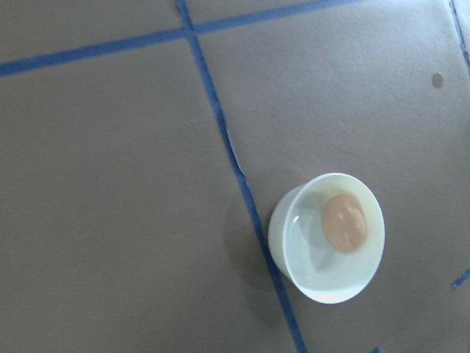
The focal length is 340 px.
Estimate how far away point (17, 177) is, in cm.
25.8
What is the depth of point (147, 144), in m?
0.29
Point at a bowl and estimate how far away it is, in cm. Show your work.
Pixel: (330, 276)
Opposite edges: (287, 192), (373, 277)
Apparent size = sqrt((373 - 287)^2 + (277 - 192)^2) = 121 px
Real size: about 11.6 cm
Depth = focal length * real size / apparent size = 340 * 11.6 / 121 = 32.6 cm
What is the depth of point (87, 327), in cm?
27.0
